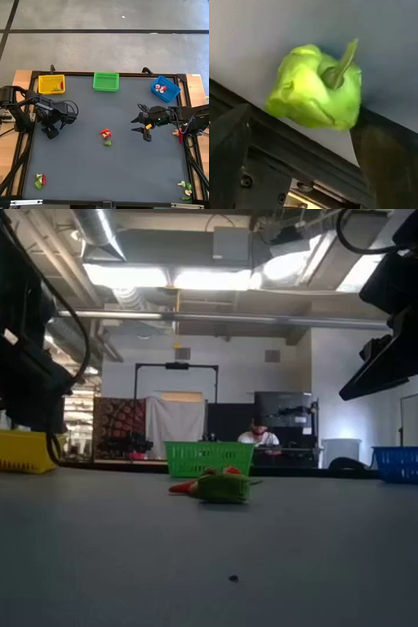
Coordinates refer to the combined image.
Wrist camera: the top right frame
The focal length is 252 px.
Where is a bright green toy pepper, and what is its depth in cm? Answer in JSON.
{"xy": [316, 87], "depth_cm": 8.3}
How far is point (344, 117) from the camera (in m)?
0.087
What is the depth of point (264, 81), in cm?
11.5
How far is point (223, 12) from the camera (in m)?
0.087
